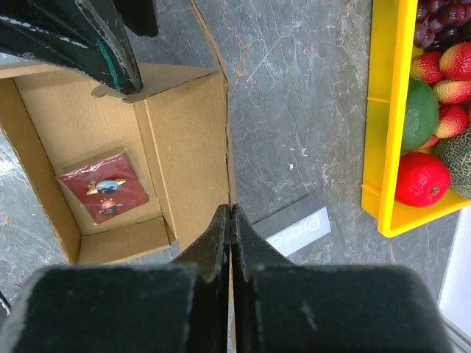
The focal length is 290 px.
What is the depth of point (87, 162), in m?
0.277
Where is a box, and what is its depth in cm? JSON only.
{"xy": [393, 51], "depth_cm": 30.3}
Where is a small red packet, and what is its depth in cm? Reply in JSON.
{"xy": [107, 185], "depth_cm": 28.3}
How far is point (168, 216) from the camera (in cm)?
29.4
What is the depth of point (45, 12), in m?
0.100
